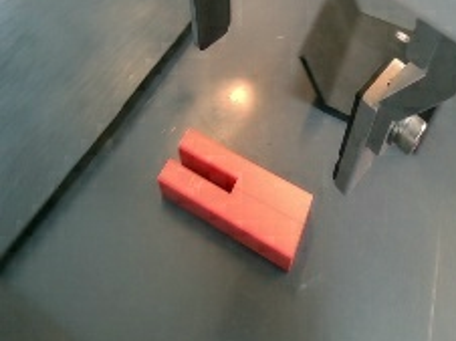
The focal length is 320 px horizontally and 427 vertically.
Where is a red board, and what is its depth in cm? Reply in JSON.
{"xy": [249, 202], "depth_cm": 21.0}
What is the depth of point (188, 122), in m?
0.264
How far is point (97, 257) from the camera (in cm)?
20.6
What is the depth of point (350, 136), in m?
0.110
